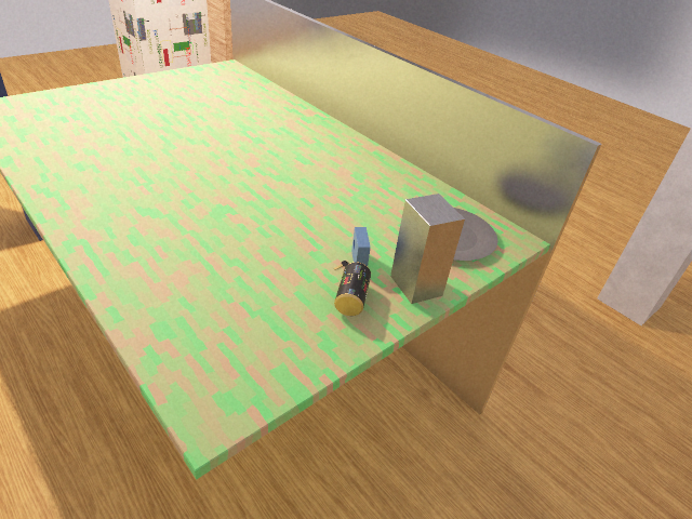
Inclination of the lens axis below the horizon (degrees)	39
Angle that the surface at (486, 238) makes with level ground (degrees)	12
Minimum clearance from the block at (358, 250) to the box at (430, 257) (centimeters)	6
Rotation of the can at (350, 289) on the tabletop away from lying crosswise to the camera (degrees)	79
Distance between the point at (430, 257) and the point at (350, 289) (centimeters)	19
